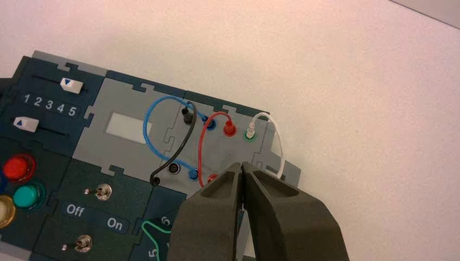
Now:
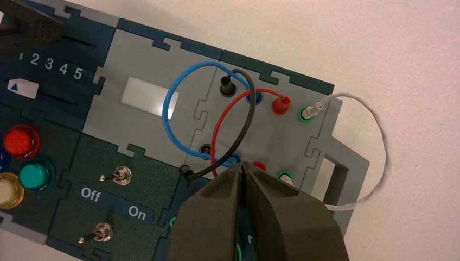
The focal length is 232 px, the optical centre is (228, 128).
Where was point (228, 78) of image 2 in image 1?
[186, 109]
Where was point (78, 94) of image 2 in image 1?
[71, 127]
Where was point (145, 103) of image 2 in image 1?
[125, 132]
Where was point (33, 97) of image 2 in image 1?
[33, 130]
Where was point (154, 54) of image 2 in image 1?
[134, 95]
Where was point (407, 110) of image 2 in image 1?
[340, 133]
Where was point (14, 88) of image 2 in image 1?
[19, 124]
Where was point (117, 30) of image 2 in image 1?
[105, 79]
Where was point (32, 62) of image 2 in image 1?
[35, 104]
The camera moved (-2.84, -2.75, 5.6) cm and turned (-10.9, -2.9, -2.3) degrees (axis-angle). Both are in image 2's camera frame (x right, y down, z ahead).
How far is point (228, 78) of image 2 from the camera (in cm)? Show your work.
Match in image 1: (186, 109)
Lens distortion: small
Without the rotation = (186, 109) rotated by (10.9, 2.9, 2.3) degrees = (199, 62)
Parallax in x = 199 - 228 = -29 px
Pixels from centre = 199 - 228 = -29 px
Depth = (focal length * move right - pixels from centre * move ahead) / parallax = (232 * (-2.84) - (-29) * 5.6) / (-29) = (-658.88 - (-162.4)) / (-29) = -496.48 / (-29) = 17.1 cm
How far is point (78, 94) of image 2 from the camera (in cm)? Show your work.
Match in image 1: (71, 127)
Lens distortion: small
Without the rotation = (71, 127) rotated by (10.9, 2.9, 2.3) degrees = (86, 77)
Parallax in y = 77 - 94 = -17 px
Pixels from centre = 77 - 128 = -51 px
Depth = (focal length * move down - pixels from centre * move ahead) / parallax = (232 * (-2.75) - (-51) * 5.6) / (-17) = (-638 - (-285.6)) / (-17) = -352.4 / (-17) = 20.7 cm
